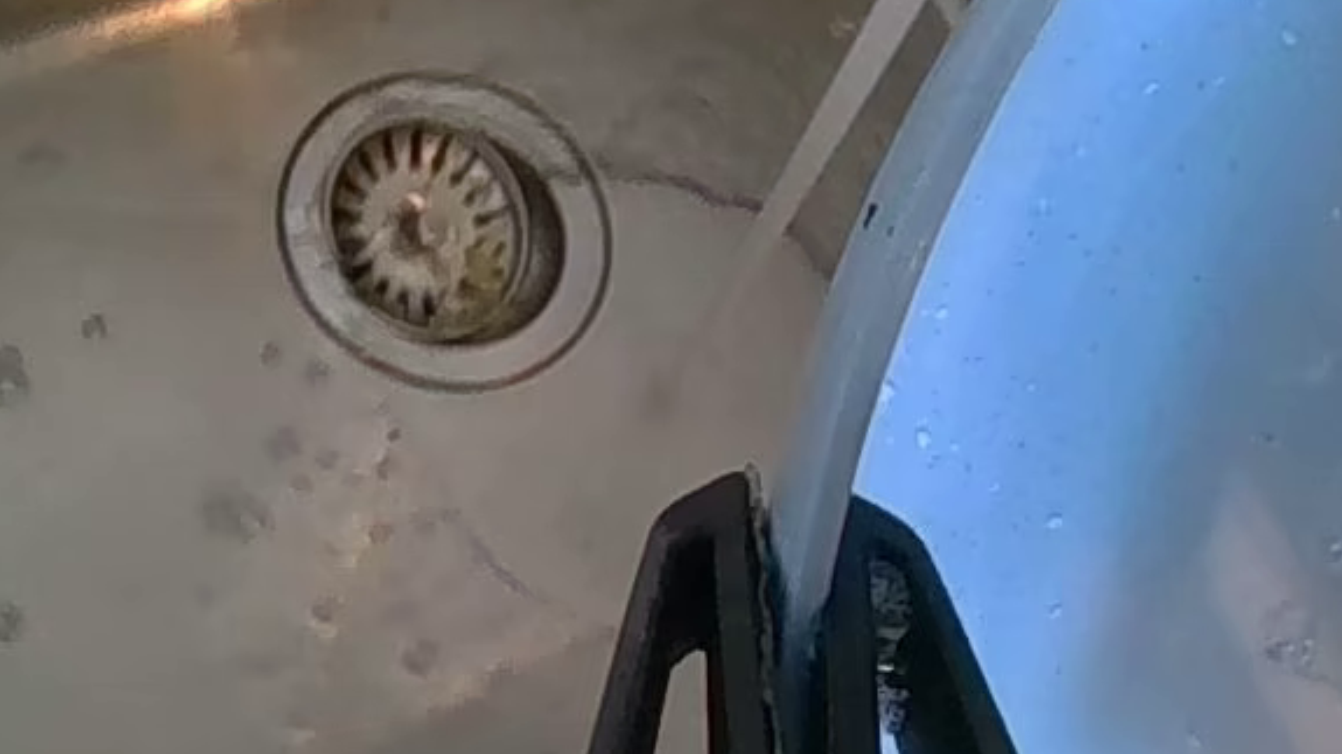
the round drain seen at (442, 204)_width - 0.121 metres
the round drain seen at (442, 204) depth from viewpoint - 0.558 metres
